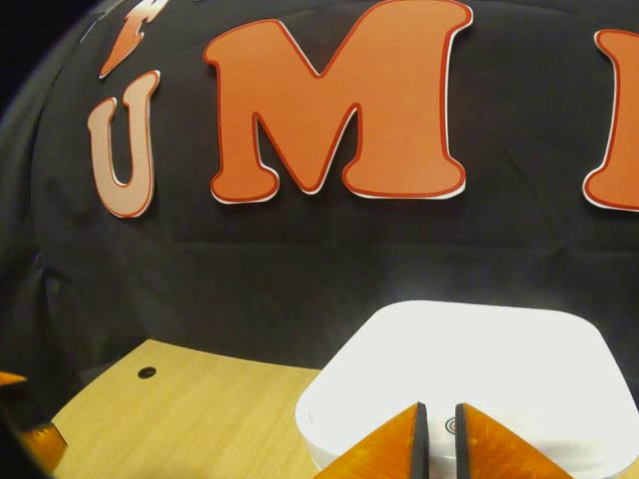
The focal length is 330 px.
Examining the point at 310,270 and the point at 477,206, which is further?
the point at 310,270

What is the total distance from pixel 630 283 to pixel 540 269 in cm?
16.1

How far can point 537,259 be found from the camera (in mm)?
343

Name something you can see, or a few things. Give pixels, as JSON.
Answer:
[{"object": "rounded-square lid", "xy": [484, 369]}]

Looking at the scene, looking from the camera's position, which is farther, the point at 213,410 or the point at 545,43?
the point at 213,410

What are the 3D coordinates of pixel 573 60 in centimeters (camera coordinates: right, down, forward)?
(25.9, -25.8, 23.3)

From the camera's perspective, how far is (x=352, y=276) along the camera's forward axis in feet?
1.483

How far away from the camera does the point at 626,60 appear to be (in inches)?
7.68

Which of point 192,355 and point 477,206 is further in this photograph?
point 192,355

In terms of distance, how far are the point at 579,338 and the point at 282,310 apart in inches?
17.37

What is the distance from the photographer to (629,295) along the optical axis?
0.985 ft

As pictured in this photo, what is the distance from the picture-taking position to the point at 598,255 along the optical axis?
1.004 feet

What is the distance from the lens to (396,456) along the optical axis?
0.089 metres

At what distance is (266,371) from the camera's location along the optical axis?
61.2cm

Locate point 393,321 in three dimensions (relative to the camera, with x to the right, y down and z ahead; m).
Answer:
(0.068, 0.089, 0.291)

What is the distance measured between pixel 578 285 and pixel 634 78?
1.135 ft

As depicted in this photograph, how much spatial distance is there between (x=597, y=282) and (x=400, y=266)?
0.290 meters

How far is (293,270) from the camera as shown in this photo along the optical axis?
48.3 centimetres
